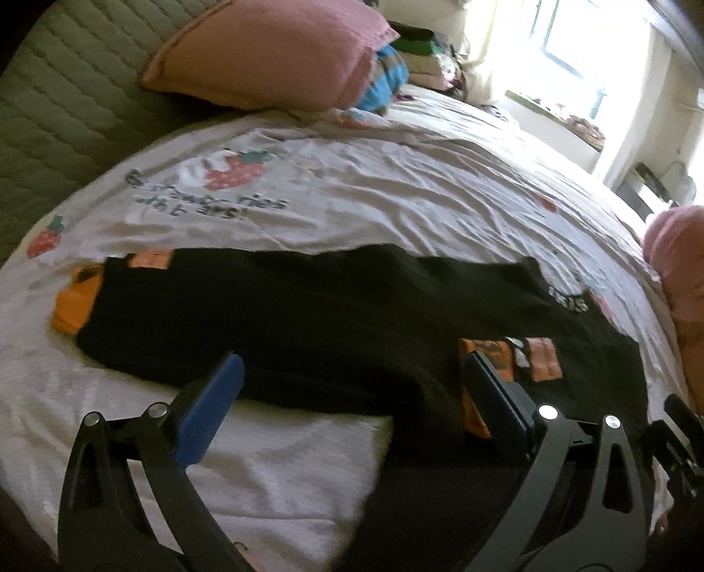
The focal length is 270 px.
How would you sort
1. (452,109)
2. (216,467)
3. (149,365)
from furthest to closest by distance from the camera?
(452,109), (149,365), (216,467)

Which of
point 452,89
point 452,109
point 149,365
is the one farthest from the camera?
point 452,89

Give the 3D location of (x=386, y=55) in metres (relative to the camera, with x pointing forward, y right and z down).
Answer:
(0.529, 0.092, -0.592)

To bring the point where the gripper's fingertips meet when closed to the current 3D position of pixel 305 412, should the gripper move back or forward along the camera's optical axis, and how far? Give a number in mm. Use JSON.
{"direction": "forward", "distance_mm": 28}

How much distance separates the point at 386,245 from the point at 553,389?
22.0 centimetres

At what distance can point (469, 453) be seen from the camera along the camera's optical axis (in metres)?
0.15

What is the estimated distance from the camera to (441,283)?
25.1 centimetres

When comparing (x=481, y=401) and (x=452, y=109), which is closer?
(x=481, y=401)

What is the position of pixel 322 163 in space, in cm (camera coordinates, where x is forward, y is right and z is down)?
(36.5, -4.2, -16.9)

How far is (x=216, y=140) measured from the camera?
1.157 ft

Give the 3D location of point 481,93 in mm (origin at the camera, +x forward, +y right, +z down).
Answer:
(1729, 1118, -1604)

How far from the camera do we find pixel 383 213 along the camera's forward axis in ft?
1.03

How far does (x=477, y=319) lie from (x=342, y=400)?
0.14 meters

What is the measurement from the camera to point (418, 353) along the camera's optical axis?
0.19m

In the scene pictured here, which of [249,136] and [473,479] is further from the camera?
[249,136]

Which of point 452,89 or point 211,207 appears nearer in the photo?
point 211,207

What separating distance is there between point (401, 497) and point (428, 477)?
23 mm

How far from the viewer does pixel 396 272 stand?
23.9 cm

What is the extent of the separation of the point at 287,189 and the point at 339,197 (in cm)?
6.6

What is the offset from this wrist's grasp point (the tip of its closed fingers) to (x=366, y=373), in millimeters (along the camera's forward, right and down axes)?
(46, 10, 28)

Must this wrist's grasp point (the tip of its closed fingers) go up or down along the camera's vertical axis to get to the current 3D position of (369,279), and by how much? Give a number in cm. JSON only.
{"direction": "up", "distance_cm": 3.6}

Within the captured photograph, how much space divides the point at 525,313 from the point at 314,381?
22.6 centimetres

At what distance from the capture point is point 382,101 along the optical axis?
50.1 centimetres

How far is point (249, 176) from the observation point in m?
0.32

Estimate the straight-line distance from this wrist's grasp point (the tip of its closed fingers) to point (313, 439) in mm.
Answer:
70

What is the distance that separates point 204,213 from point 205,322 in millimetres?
148

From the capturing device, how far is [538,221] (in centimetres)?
40.2
